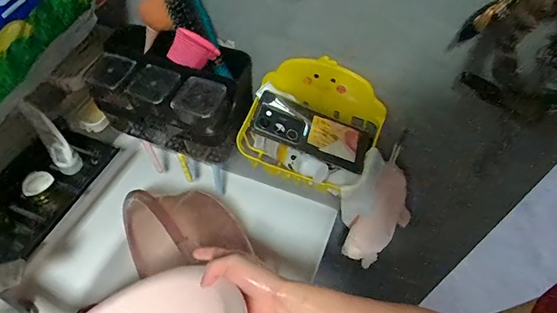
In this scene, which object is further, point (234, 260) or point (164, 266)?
point (164, 266)

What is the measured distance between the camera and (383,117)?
21.28 inches

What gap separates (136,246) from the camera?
76.6cm

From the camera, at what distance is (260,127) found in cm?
50.8

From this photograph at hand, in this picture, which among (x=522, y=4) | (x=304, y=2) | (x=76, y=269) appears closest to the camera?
(x=522, y=4)

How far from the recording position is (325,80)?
0.534 m

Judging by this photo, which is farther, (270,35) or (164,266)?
(164,266)

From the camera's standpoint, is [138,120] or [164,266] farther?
[164,266]

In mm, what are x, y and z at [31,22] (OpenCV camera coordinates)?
(-247, -134, 381)

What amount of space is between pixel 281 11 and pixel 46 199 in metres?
0.480

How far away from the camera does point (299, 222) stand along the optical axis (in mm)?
758

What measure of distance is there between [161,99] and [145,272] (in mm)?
431

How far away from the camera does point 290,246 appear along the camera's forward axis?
2.462 ft

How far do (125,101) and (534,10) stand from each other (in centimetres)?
49.6

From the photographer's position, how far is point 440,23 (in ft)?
1.444

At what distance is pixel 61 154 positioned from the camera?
0.608m

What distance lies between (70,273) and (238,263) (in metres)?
0.490

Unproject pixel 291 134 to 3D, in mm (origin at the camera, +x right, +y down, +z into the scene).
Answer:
(18, -29, 518)

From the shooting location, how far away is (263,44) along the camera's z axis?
0.552m

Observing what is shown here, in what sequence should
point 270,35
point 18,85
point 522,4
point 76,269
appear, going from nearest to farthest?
point 522,4, point 18,85, point 270,35, point 76,269

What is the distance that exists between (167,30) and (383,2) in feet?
0.958

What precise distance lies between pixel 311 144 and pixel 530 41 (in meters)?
0.269

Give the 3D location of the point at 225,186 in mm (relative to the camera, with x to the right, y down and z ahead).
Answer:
(-108, 60, 767)
